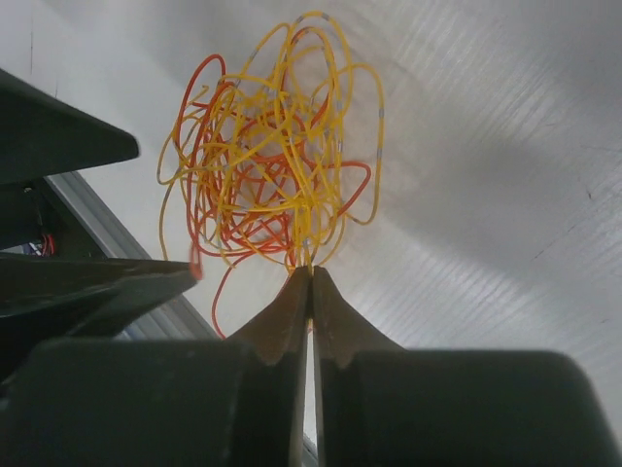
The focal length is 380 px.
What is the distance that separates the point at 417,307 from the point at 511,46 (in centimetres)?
11.6

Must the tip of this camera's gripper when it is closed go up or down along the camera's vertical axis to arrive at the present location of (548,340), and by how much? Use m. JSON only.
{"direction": "down", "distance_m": 0.024}

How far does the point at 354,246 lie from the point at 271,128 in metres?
0.073

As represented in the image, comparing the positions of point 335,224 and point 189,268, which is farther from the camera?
point 335,224

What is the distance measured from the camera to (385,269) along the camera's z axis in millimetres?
188

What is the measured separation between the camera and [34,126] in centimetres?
15.5

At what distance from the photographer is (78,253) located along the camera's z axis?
36.5 centimetres

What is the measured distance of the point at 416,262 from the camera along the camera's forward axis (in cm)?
17.8

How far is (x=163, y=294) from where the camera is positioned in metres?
0.146

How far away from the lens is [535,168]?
141 millimetres

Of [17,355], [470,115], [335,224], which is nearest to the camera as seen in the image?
[17,355]

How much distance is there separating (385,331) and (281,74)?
140mm

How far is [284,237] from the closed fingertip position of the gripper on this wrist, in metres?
0.067

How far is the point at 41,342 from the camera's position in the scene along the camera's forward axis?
0.119m

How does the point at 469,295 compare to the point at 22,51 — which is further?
the point at 22,51

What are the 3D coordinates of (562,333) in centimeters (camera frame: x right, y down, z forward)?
(10.1, 3.8, 15.1)

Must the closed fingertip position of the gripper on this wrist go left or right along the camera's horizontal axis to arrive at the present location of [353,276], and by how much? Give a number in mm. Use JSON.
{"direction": "right", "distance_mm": 23}

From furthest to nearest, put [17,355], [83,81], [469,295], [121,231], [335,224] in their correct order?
[121,231] → [83,81] → [335,224] → [469,295] → [17,355]

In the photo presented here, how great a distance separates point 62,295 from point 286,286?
6.5 centimetres

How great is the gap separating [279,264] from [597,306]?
0.503 ft

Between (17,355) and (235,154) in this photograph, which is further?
(235,154)

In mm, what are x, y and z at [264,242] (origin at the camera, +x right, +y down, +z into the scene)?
(-28, 2, 223)

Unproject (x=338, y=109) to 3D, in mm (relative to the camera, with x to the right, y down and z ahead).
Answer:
(12, -60, 177)

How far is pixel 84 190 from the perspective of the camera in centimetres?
34.0

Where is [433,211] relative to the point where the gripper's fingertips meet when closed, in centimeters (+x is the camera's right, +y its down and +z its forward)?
(5.5, -2.9, 1.7)

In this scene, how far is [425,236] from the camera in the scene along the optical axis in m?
0.172

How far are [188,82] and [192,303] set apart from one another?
0.159m
